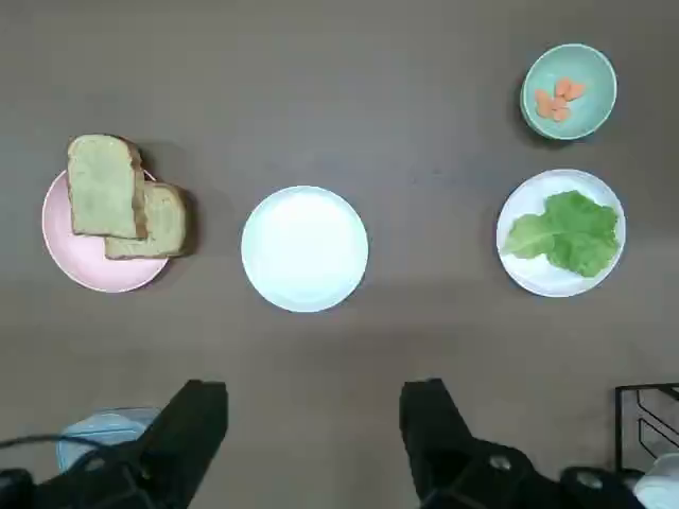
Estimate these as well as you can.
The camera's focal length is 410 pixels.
> Not the pixel distance, the real one: how far is the pink plate at (64, 256) from the empty white plate at (305, 249)?
A: 14.2 inches B: 28.3 inches
A
> Looking at this photo, what's the depth of the lettuce leaf at (568, 229)?
A: 23.2 inches B: 50.4 inches C: 237.7 inches D: 109.4 inches
A
> I'd like the distance from the camera to the pink plate at (64, 256).
A: 23.9 inches B: 8.9 inches C: 14.6 inches
A
> How far off is the lettuce leaf at (568, 229) from pixel (542, 200)?
A: 2.2 inches B: 1.2 inches
A
> Checking: how far is the empty white plate at (305, 249) from my camera right now?
A: 15.2 inches B: 37.9 inches C: 9.7 inches D: 24.0 inches
D
> What's the range from the camera to pixel (638, 357)?
A: 24.6 inches B: 46.5 inches C: 87.9 inches D: 13.0 inches
A
> What is the direct line distance between pixel (22, 276) and pixel (453, 203)?
A: 9.1 inches B: 26.5 inches C: 15.6 inches
B
